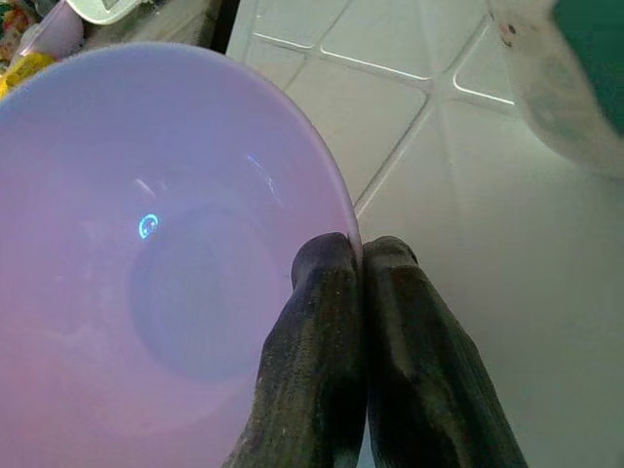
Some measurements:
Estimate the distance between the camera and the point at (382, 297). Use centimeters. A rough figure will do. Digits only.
7
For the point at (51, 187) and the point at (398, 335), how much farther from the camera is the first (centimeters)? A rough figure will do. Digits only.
8
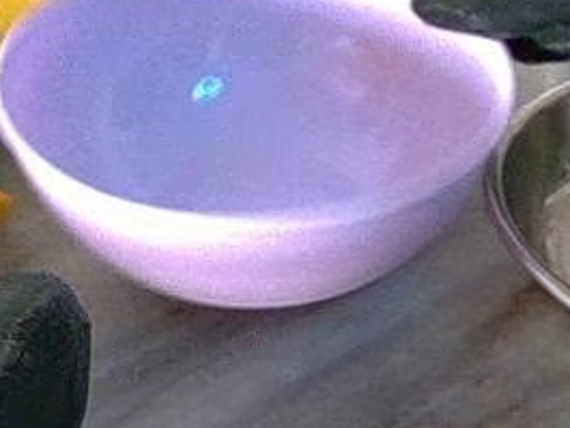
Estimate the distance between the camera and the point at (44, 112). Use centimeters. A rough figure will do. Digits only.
25
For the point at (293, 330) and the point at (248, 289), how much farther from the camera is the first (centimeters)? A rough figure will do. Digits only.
4
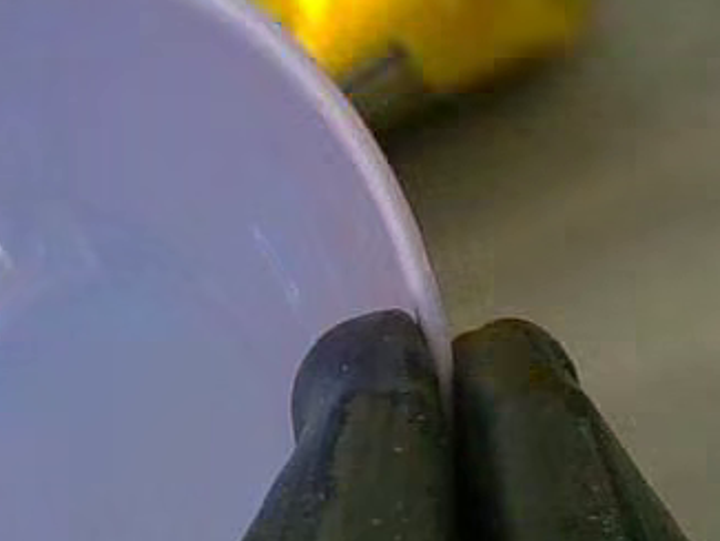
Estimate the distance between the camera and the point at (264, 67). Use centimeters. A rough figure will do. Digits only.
11
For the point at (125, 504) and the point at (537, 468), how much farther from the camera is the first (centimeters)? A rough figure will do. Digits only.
8
